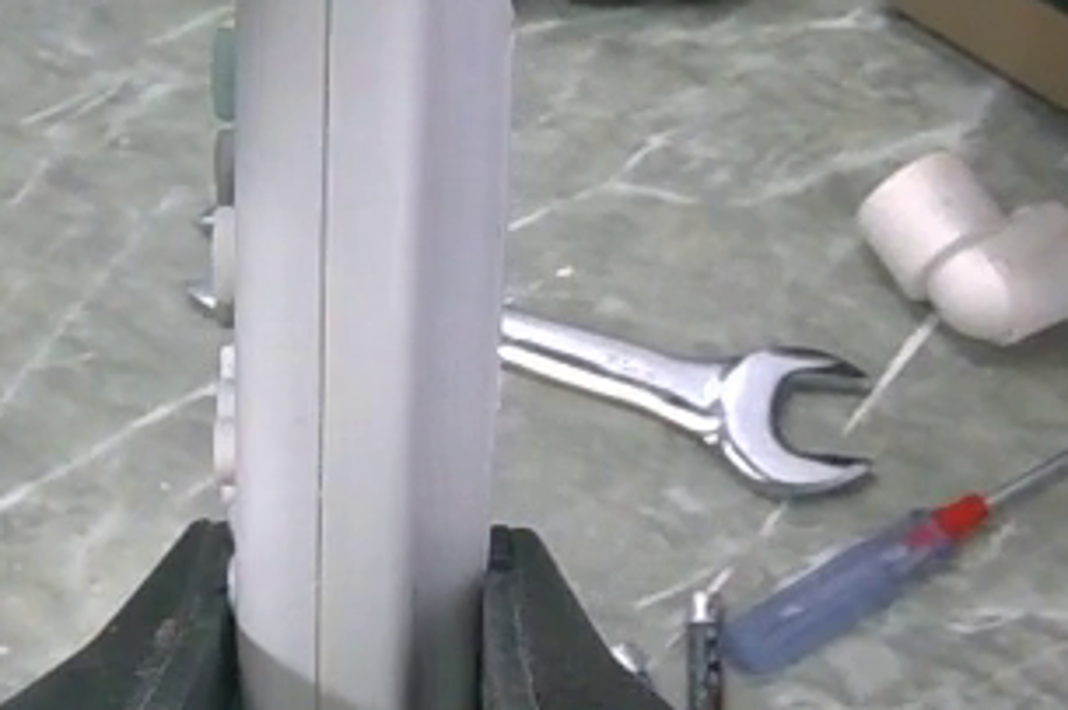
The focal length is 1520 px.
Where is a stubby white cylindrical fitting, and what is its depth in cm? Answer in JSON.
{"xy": [1024, 281], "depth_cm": 43.6}
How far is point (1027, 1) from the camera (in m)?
0.459
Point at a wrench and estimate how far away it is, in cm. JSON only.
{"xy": [712, 396], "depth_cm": 45.7}
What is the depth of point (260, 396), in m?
0.112
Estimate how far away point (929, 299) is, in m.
0.456
